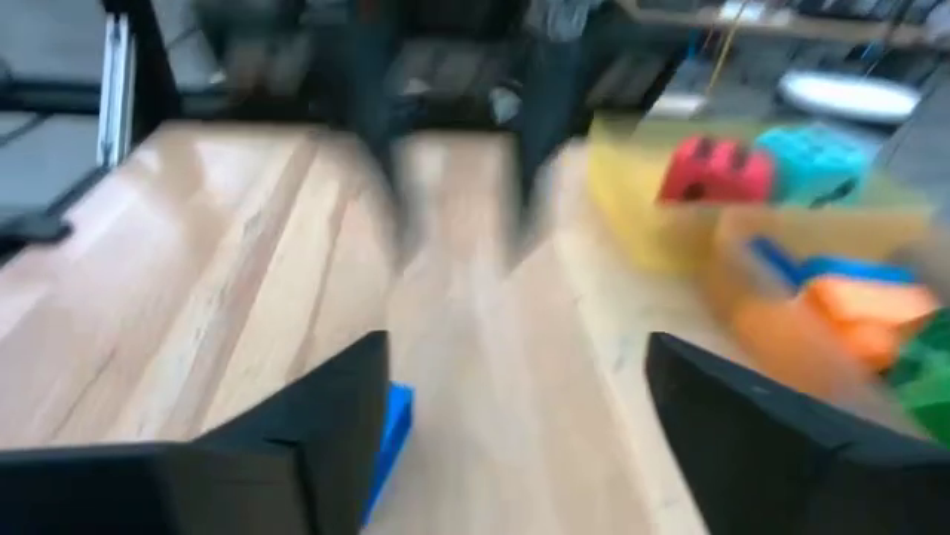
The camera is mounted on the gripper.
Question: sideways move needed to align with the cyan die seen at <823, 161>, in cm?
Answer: Right 28.4 cm

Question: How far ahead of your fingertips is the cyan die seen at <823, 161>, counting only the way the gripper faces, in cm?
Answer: About 32.0 cm

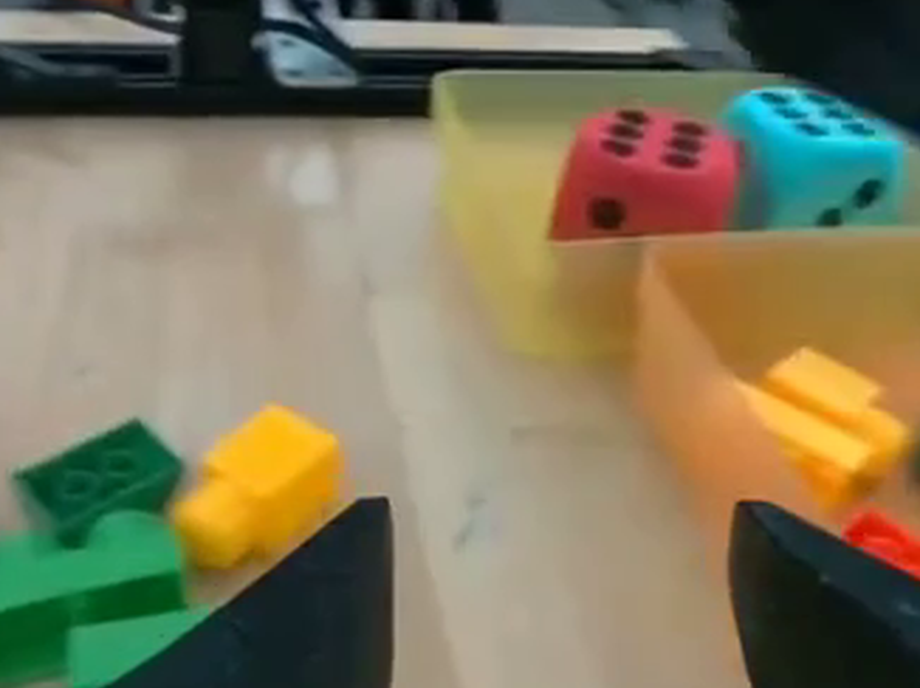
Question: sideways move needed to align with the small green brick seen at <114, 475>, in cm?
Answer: Left 13.8 cm

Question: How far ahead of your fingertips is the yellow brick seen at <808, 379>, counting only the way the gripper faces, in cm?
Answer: About 25.7 cm

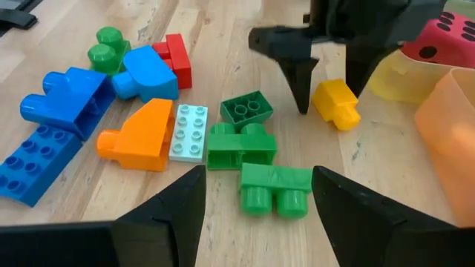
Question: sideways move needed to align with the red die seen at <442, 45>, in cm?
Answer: Right 23.1 cm

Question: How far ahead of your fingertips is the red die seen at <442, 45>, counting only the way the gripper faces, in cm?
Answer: About 20.8 cm

